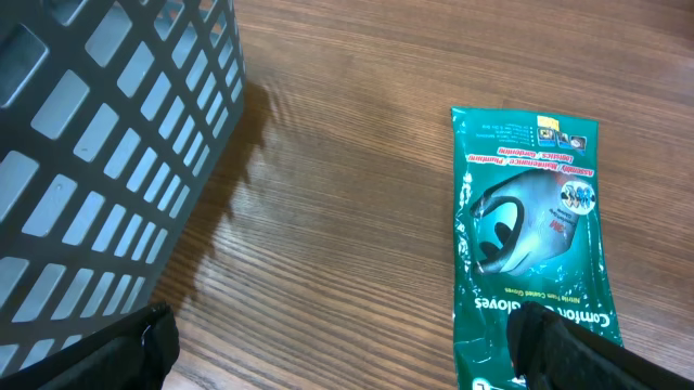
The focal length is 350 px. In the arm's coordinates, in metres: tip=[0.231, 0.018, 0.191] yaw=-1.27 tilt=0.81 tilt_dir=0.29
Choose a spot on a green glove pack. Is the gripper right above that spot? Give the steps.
Green glove pack: pixel (526, 222)
Going straight down, the gripper lands at: (342, 324)
Gap right in the picture ≈ 0.157 m
Gap up in the picture ≈ 0.084 m
Picture right, in the arm's axes = (cos(yaw), sin(yaw)) = (cos(-1.27), sin(-1.27)) = (0.296, -0.955)
Picture up, in the arm's axes = (-sin(yaw), cos(yaw)) = (0.955, 0.296)
Move = gap right × picture right + gap up × picture up = 0.157 × (0.296, -0.955) + 0.084 × (0.955, 0.296) = (0.127, -0.125) m
Goal = tip + move = (0.231, 0.018) + (0.127, -0.125) = (0.358, -0.107) m
Distance to move = √(0.127² + (-0.125)²) = 0.178 m
Lined up (within 0.02 m)? 0.178 ≥ 0.02, so no
